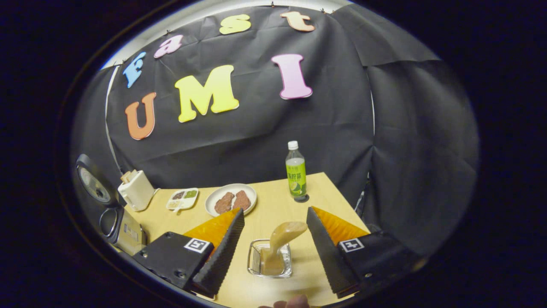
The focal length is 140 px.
Q1. Depth estimate for the wooden table at (277, 200), please. Tell me briefly.
A1. Looks like 46.0 centimetres.

Q2. Camera-to-green bottle at (295, 171) range? Tell me briefly.
A2. Estimated at 41.0 centimetres.

Q3. What's the range from the camera to the point at (298, 56)? Tell me briefly.
A3. Looks like 53.2 centimetres.

